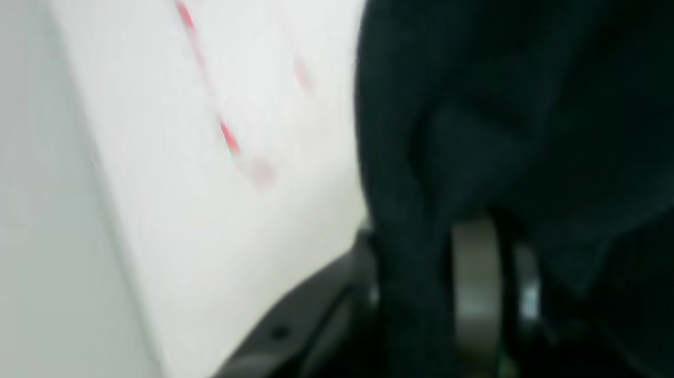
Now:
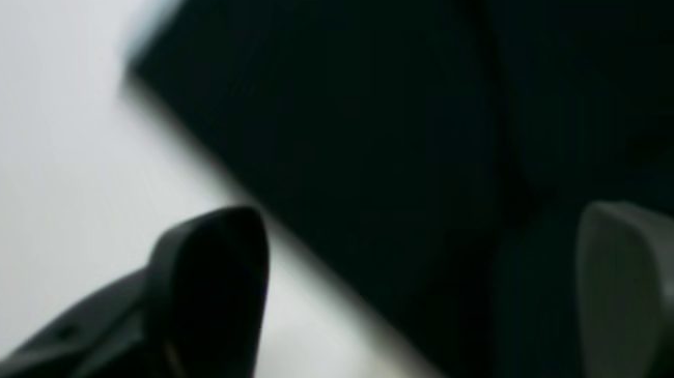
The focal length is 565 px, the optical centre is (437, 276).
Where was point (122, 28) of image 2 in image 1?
hidden
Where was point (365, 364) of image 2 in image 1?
out of view
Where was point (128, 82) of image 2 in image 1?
hidden
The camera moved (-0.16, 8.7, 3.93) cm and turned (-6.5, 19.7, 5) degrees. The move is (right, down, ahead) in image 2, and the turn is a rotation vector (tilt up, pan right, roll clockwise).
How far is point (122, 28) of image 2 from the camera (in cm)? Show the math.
Match in image 1: hidden, so can't triangulate
Depth by eye ≈ 24.6 cm
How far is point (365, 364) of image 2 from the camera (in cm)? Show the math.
Match in image 1: out of view, so can't triangulate
Depth by eye ≈ 25.5 cm
